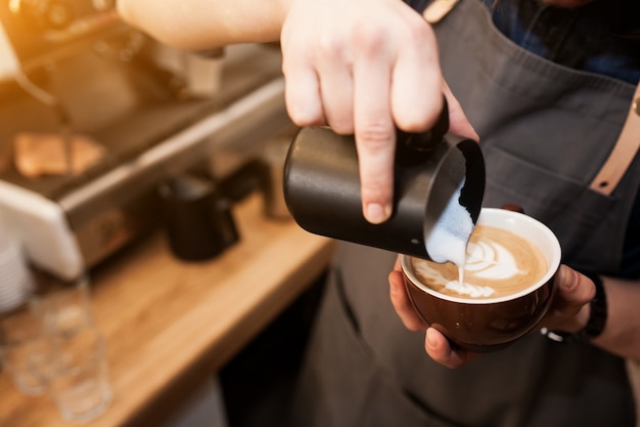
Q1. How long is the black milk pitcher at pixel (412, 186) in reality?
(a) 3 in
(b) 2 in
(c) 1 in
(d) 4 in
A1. d

